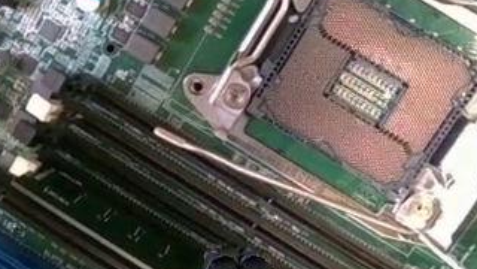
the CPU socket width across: 6.0 centimeters.
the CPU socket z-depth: 19.0 centimeters.
